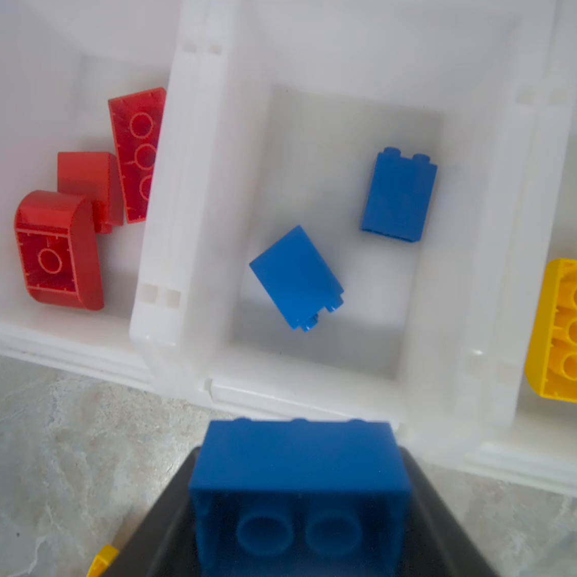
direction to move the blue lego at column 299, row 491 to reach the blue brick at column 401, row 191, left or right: right
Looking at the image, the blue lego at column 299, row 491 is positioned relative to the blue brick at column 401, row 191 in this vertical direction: down.
